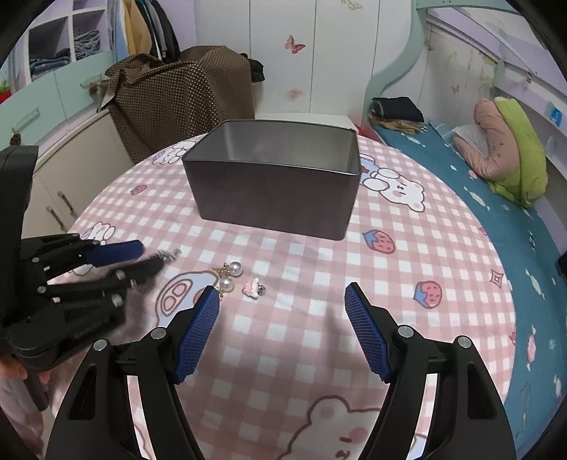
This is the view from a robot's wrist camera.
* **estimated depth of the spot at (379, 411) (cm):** 9.5
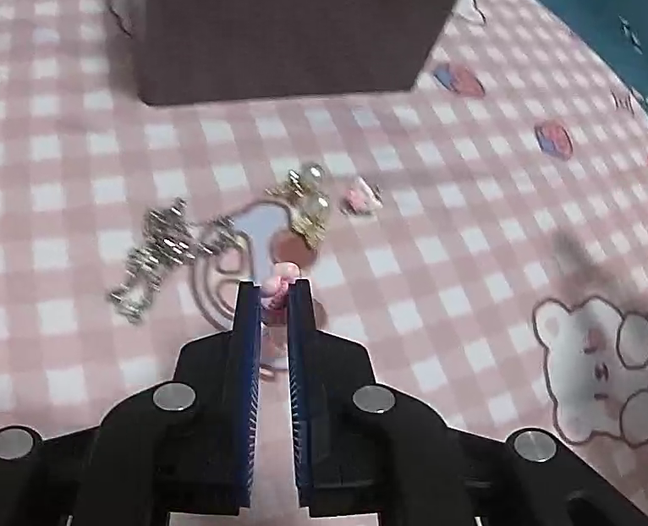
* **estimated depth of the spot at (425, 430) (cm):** 7.8
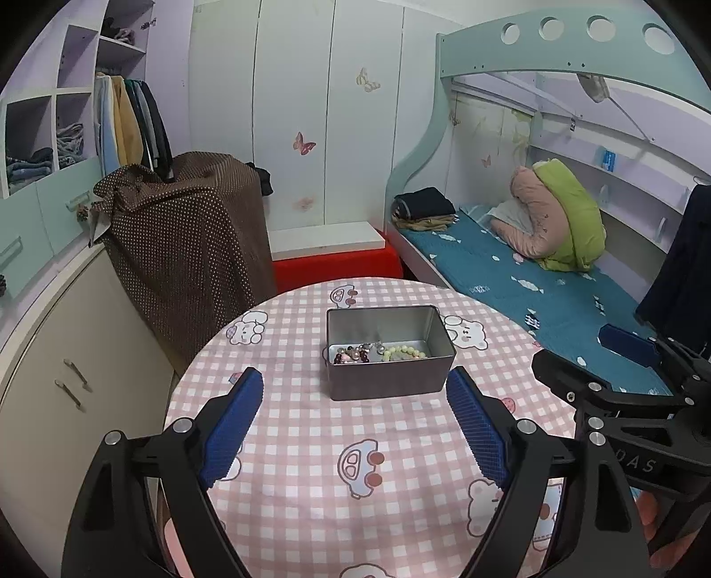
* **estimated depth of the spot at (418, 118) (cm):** 135.6
